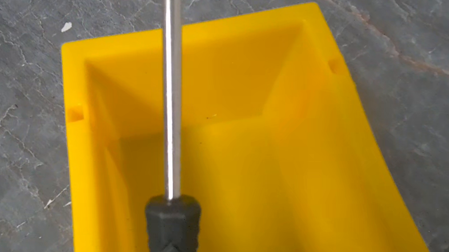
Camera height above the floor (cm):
19
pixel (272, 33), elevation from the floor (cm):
8
